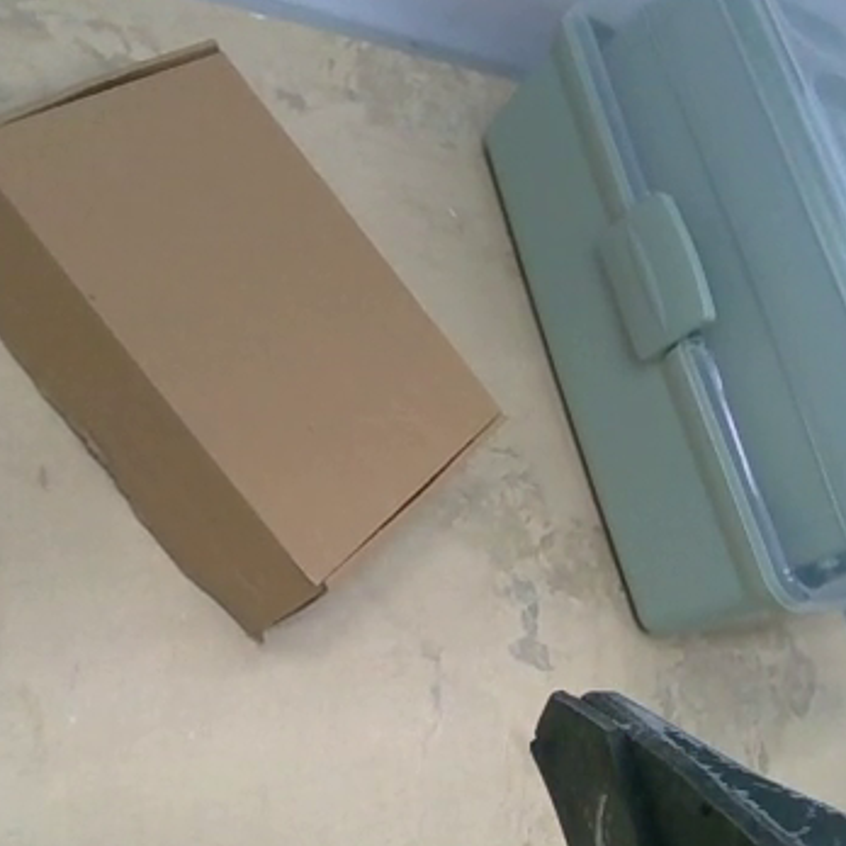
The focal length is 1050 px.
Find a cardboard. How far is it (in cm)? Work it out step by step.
Pixel: (215, 326)
Endpoints: (38, 103), (375, 534)
Span in the image = √((375 − 38)² + (534 − 103)²) = 547 px
Actual span ≈ 25.5 cm
Distance = focal length × actual span / span in the image = 1050 × 25.5 / 547 = 48.9 cm
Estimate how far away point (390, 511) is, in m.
0.510
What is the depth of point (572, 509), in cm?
68.4
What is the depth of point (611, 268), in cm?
65.7
